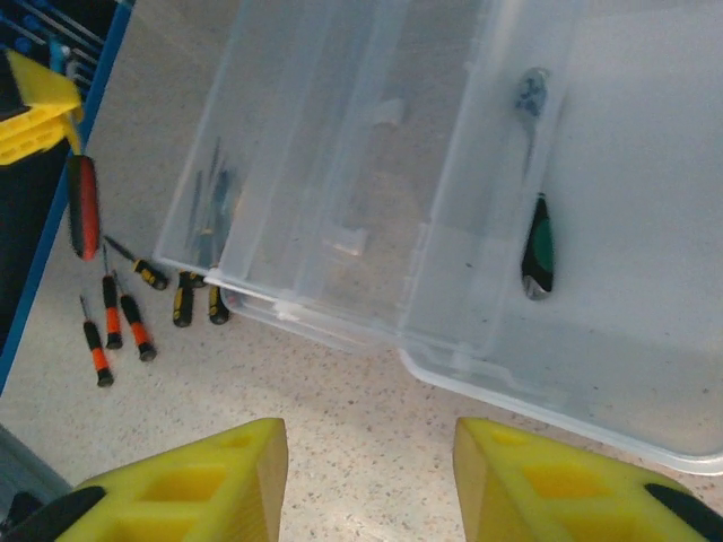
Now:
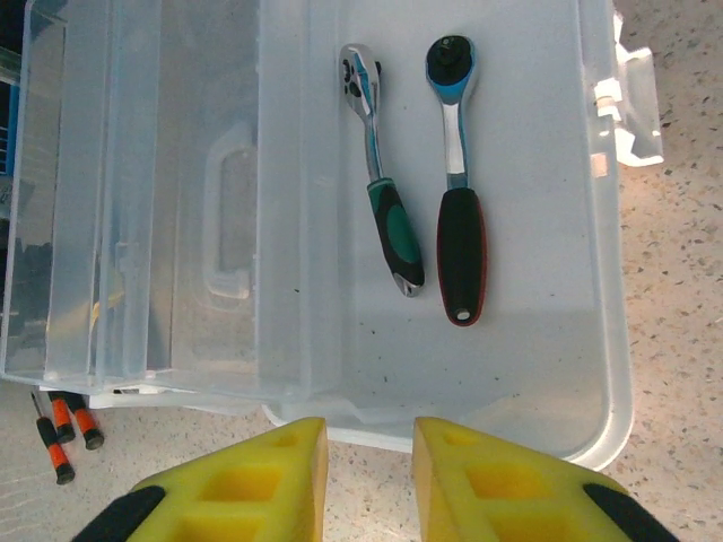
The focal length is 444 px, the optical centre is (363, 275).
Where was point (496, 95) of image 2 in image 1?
[654, 152]
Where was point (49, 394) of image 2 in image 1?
[105, 301]
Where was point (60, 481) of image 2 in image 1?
[100, 384]
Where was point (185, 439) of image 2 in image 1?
[252, 374]
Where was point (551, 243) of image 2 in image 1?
[677, 286]
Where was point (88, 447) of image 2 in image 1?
[142, 358]
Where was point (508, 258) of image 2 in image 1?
[633, 289]
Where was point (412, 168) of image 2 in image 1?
[557, 192]
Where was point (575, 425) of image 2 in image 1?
[662, 440]
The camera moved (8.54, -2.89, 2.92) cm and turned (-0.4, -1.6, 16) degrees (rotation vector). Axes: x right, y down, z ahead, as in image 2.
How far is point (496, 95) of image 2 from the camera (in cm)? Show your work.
Match in image 1: (654, 152)
Lens distortion: small
Without the rotation = (654, 152) rotated by (0.4, 1.6, -16) degrees = (626, 68)
Disparity in x = 626 - 496 = 130 px
Pixels from centre = 626 - 363 = 263 px
Depth = (focal length × move right - pixels from centre × move ahead) / disparity = (444 × 8.54 - 263 × 2.92) / 130 = (3791.76 - 767.96) / 130 = 3023.8 / 130 = 23.3 cm
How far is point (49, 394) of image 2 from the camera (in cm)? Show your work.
Match in image 1: (105, 301)
Lens distortion: small
Without the rotation = (105, 301) rotated by (0.4, 1.6, -16) degrees = (138, 365)
Disparity in x = 138 - 49 = 89 px
Pixels from centre = 138 - 363 = -225 px
Depth = (focal length × move right - pixels from centre × move ahead) / disparity = (444 × 8.54 - (-225) × 2.92) / 89 = (3791.76 - (-657)) / 89 = 4448.76 / 89 = 50.0 cm
